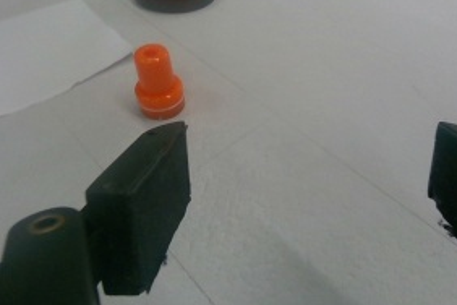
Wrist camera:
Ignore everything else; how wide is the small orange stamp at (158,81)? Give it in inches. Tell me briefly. That'd be about 0.9 inches.
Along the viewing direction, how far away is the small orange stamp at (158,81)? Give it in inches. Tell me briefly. About 7.3 inches from the camera.
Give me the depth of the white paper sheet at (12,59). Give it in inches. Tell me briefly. I'd estimate 9.0 inches.
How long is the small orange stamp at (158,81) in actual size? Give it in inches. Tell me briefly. I'd put the small orange stamp at (158,81) at 1.6 inches.
